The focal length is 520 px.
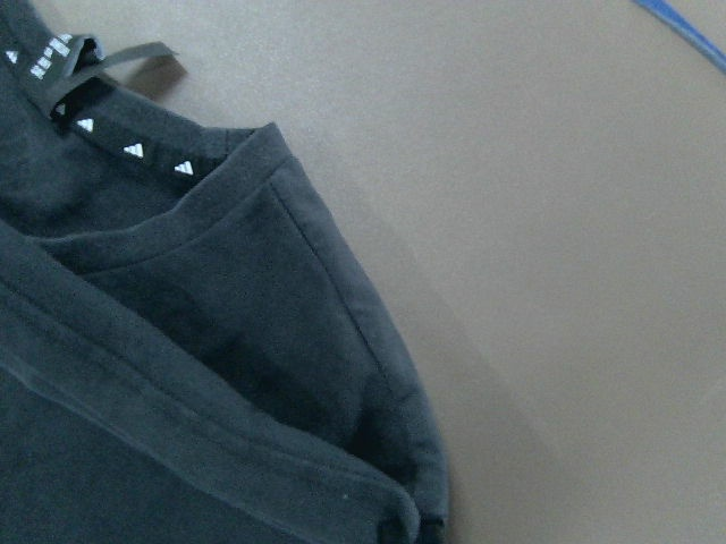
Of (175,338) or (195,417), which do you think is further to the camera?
(175,338)

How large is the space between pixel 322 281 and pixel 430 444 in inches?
2.61

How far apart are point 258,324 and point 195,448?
45 mm

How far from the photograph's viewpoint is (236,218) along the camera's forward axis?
18.8cm

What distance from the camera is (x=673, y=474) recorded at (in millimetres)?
180

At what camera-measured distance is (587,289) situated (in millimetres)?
193

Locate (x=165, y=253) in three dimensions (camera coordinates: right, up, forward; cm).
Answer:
(-7.0, 0.6, 18.5)

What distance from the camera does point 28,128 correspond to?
201 millimetres

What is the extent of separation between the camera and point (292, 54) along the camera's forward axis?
0.213 meters

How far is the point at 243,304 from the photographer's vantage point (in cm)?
18.5

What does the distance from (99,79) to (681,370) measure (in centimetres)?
24.3

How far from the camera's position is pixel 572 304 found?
192mm

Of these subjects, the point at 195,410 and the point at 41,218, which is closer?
the point at 195,410

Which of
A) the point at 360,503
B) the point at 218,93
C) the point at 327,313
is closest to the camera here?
the point at 360,503

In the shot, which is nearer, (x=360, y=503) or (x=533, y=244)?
(x=360, y=503)

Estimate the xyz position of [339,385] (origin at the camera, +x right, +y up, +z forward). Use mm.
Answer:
(-8, -39, 179)

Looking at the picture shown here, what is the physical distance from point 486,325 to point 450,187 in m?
0.054

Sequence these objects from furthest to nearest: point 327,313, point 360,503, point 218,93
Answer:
point 218,93 > point 327,313 > point 360,503

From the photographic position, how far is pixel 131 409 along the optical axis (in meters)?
0.166

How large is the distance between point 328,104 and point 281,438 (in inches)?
5.01

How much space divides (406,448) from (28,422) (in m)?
0.128

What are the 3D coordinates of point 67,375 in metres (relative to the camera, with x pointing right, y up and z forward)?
(-0.095, -0.034, 0.168)

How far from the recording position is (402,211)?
0.655ft
